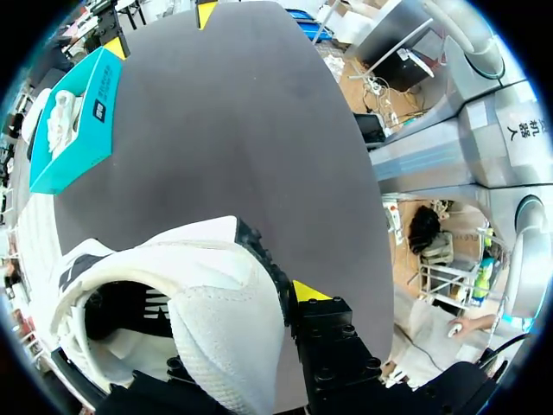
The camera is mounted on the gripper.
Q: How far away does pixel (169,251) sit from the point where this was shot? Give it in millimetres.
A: About 74 mm from the camera.
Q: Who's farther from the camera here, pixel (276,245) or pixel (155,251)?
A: Probably pixel (276,245).
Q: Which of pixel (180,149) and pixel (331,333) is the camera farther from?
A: The more distant is pixel (180,149).
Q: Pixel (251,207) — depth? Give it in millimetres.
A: Its depth is about 371 mm.
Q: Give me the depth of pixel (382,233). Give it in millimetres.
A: 440 mm or so.
